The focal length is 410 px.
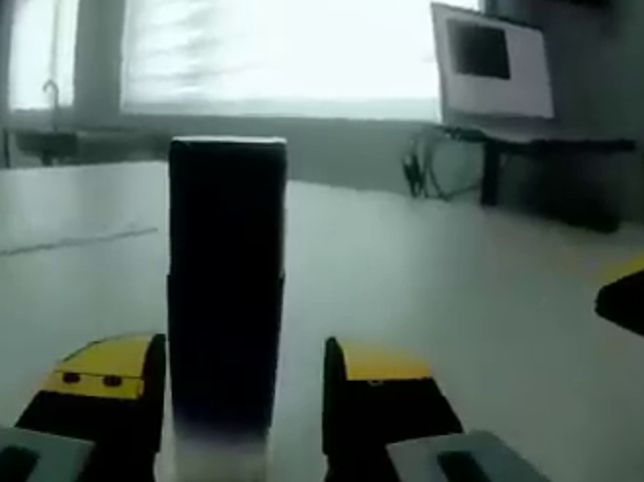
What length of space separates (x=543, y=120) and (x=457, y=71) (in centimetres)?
27.4

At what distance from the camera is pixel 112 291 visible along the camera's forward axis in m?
0.279

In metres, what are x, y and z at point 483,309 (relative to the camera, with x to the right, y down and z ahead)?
(0.128, 0.057, 0.308)

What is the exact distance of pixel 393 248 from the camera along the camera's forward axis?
1.478 ft

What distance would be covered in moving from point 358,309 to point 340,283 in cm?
4.7

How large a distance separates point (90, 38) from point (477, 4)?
2086mm

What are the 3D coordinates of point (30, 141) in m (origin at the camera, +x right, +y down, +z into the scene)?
(-1.680, -0.535, 1.920)

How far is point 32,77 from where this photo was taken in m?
2.372

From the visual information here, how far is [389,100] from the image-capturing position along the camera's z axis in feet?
3.751

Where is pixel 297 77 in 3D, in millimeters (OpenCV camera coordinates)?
(-68, -535, 1287)

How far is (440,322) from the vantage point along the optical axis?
28.6cm

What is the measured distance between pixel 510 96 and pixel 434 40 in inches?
8.67

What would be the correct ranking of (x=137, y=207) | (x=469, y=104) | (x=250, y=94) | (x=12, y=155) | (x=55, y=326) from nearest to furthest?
(x=55, y=326)
(x=137, y=207)
(x=469, y=104)
(x=250, y=94)
(x=12, y=155)

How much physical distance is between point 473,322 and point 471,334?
0.062 feet

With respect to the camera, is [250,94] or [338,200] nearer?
[338,200]

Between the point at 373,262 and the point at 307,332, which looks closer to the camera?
the point at 307,332

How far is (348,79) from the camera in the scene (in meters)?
1.195

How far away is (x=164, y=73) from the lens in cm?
162.4

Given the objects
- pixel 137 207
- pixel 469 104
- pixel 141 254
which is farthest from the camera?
pixel 469 104

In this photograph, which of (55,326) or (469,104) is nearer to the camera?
(55,326)

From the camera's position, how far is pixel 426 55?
104.9 centimetres

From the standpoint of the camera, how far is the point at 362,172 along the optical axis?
1.240 m

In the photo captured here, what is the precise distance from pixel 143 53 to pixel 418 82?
52.66 inches
